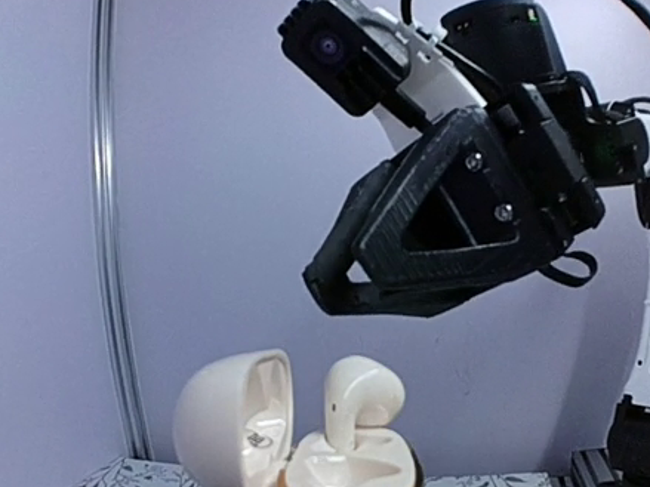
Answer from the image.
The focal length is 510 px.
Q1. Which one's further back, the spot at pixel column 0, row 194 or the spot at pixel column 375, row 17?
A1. The spot at pixel column 0, row 194.

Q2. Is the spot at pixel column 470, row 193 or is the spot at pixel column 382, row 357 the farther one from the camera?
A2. The spot at pixel column 382, row 357.

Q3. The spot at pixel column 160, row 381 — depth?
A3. 820mm.

